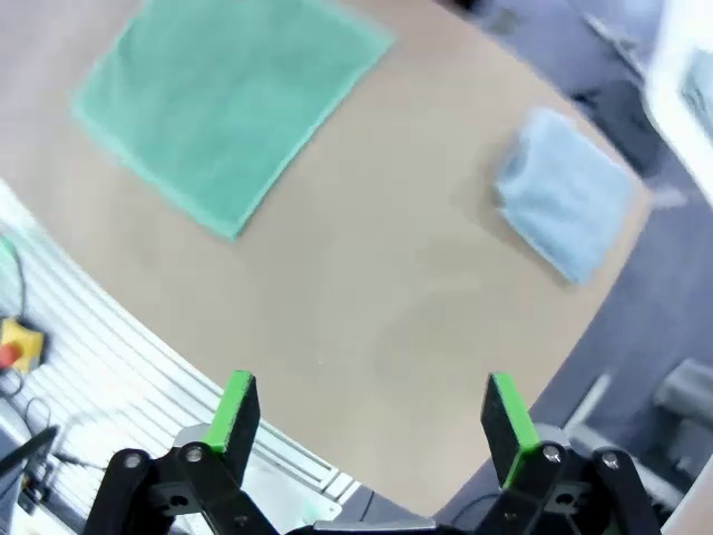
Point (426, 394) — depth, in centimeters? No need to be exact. 49 cm
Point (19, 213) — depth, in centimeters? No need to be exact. 55 cm
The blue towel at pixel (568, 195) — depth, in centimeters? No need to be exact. 47 cm
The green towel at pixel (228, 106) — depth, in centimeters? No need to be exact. 45 cm
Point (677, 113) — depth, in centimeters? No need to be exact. 52 cm
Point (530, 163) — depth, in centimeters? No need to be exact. 45 cm
